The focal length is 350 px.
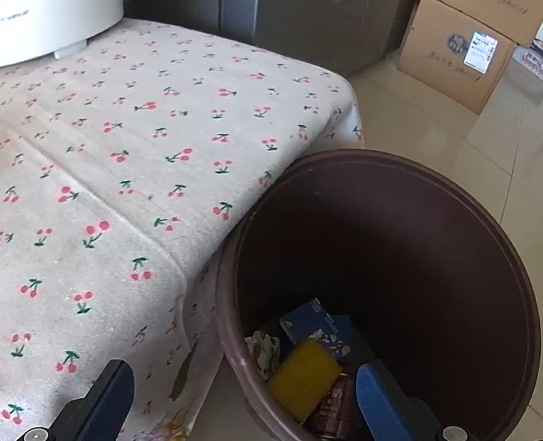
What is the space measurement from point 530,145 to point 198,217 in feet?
4.28

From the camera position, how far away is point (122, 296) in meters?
0.15

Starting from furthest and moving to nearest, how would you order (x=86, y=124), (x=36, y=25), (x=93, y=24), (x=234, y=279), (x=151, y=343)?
1. (x=93, y=24)
2. (x=36, y=25)
3. (x=86, y=124)
4. (x=234, y=279)
5. (x=151, y=343)

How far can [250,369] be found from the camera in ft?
0.56

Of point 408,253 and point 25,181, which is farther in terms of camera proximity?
point 408,253

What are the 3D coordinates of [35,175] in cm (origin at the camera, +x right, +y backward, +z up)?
(-15.9, -19.9, 3.7)

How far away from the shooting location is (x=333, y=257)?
0.39 metres

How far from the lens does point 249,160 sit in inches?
8.83

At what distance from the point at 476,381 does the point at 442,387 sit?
0.210 feet

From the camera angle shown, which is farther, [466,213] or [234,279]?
[466,213]

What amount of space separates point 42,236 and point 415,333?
1.324ft

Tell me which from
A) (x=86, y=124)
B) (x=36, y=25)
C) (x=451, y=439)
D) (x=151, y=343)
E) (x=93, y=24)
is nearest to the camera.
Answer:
(x=451, y=439)

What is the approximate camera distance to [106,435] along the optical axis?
7.4 centimetres

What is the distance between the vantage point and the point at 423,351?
1.229 feet

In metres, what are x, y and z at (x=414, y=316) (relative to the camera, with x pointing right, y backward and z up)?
(0.175, -0.388, -0.111)

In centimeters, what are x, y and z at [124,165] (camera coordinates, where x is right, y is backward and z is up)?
(-9.4, -21.0, 3.7)

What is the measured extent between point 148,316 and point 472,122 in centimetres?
113.1

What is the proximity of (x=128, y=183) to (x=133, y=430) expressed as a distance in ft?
0.55

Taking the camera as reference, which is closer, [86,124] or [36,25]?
[86,124]

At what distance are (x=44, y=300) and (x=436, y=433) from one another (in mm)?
173

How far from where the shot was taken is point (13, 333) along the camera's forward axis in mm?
130

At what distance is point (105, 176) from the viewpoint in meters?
0.20

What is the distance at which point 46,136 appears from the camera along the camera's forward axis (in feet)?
0.75
